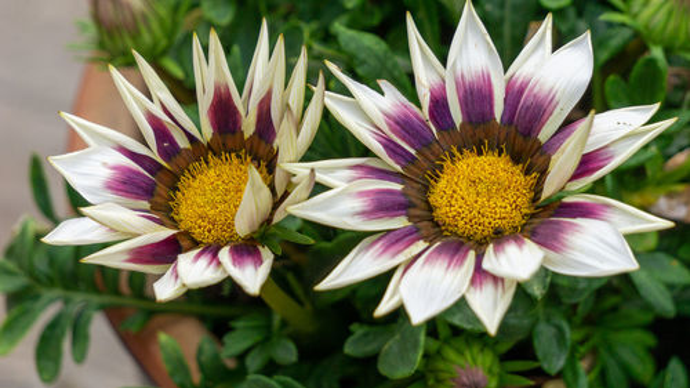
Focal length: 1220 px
Does the yellow disc floret near (480, 195) measure less than 0.009 meters from side to side? Write 1 for yes and 0 for no. Answer: 0
Is the pointed petal near (358, 206) small enough across to fit a 0.02 meters opening? Write 1 for yes and 0 for no. Answer: 1
Confirm or deny: the purple striped petal near (374, 257) is wider than 0.02 meters. Write 1 for yes and 0 for no. Answer: 0
How much distance separates the camera from the purple striped petal near (374, 257), in meters? Answer: roughly 0.236 meters
